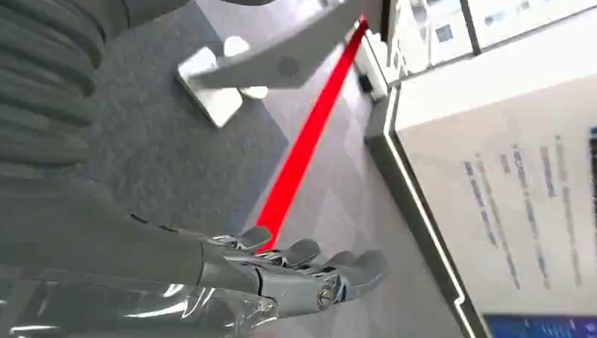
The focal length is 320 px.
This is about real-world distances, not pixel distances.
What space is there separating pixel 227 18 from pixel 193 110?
25.52 inches

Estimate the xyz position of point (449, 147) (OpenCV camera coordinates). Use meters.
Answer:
(1.169, -0.169, 2.450)

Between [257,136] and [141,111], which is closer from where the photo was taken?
[141,111]

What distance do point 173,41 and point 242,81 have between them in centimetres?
46.1

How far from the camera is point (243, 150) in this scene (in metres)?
1.852

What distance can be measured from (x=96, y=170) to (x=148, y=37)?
2.171 feet

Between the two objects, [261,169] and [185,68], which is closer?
[185,68]

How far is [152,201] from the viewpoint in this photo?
130.5 centimetres

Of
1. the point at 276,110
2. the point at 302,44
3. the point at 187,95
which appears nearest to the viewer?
the point at 302,44

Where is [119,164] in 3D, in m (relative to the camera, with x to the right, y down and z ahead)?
(-0.674, -0.015, 1.214)

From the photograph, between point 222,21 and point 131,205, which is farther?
point 222,21

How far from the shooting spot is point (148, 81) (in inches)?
54.99

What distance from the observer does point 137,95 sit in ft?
4.385

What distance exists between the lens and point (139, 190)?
4.150 feet

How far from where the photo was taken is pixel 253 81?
1.377m

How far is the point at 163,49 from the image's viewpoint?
1499 mm

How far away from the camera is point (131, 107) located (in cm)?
130.1

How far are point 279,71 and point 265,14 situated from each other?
3.830 feet

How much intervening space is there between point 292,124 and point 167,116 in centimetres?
108.7

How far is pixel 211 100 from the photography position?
161.5cm

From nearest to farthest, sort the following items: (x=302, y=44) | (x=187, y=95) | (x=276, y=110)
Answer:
(x=302, y=44)
(x=187, y=95)
(x=276, y=110)

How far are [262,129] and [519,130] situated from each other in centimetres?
173.1

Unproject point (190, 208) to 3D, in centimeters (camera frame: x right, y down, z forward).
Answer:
(-48.8, 18.1, 146.5)
